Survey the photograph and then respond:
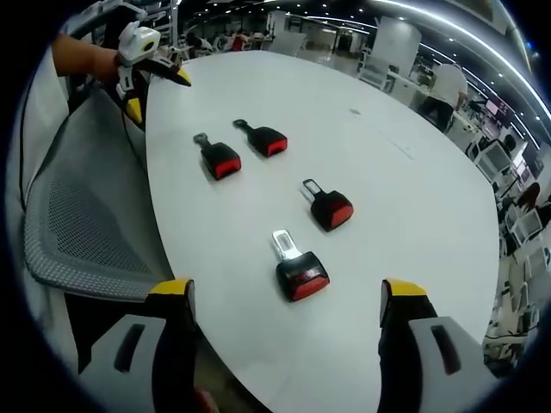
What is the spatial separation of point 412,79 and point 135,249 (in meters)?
3.629

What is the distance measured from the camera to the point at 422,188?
0.367 metres

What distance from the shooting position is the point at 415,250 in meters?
0.254

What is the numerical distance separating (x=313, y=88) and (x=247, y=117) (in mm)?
394

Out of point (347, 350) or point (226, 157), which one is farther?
point (226, 157)

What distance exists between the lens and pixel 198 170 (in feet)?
1.002

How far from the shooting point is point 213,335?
15.8 centimetres

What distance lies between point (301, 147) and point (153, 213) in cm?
31.8

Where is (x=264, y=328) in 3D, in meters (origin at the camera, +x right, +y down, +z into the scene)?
(-0.018, 0.137, 0.173)

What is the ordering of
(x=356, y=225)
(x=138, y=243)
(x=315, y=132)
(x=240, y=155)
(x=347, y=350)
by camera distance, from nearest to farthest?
(x=347, y=350) < (x=138, y=243) < (x=356, y=225) < (x=240, y=155) < (x=315, y=132)

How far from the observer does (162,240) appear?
217 mm

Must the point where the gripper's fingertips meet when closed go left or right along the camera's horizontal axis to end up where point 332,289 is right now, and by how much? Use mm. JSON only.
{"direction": "right", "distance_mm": 62}

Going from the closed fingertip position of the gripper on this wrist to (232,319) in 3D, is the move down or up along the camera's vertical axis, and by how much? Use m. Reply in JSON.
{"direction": "down", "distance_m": 0.067}

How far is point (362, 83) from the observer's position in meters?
0.839

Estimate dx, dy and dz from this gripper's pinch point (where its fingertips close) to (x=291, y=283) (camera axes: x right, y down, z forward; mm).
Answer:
(8, 23, 62)

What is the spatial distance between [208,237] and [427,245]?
0.383 m

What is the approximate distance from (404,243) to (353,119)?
1.482 feet

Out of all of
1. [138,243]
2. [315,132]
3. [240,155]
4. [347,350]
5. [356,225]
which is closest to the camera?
[347,350]

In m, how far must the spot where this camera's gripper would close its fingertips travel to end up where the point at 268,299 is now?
0.085

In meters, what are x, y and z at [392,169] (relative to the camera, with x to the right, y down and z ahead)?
(0.278, -0.094, 0.390)

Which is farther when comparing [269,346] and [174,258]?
[174,258]

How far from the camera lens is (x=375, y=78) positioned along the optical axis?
85.41 inches

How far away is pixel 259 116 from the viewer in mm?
440

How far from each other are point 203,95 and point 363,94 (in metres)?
0.753

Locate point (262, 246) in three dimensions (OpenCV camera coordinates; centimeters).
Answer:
(-2.4, 5.2, 23.5)

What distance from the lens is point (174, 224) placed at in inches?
9.25

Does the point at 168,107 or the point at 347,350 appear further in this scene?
the point at 168,107
